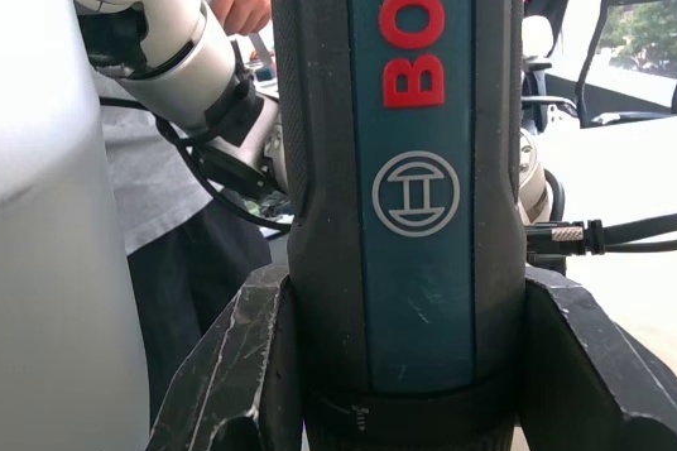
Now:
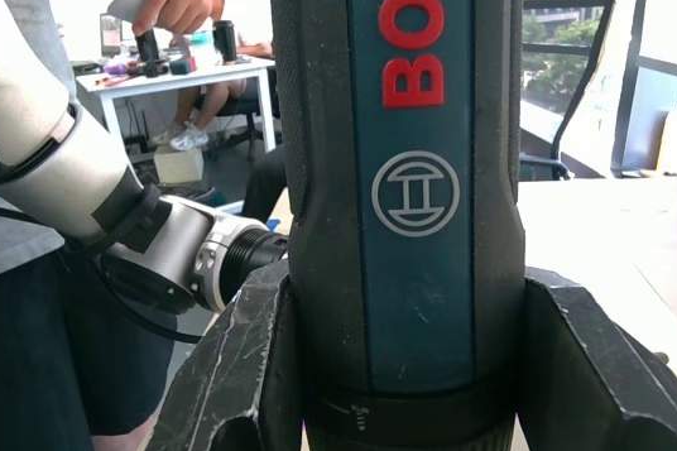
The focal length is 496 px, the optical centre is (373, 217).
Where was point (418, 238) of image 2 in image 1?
moved
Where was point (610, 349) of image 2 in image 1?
on the gripper
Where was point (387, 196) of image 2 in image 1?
moved
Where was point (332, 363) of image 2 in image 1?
on the gripper
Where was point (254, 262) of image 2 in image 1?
hidden
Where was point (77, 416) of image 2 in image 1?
hidden
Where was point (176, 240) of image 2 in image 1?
hidden
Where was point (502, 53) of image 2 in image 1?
on the gripper
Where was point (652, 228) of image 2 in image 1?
out of view
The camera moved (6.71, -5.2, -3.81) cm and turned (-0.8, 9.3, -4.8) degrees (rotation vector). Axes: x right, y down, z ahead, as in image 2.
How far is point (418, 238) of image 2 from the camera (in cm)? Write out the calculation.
In image 1: it moved, so can't triangulate
Depth by eye: about 6.8 cm
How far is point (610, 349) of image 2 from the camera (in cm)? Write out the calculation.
In image 1: it moves with the camera, so can't triangulate
Depth by eye: about 6.3 cm
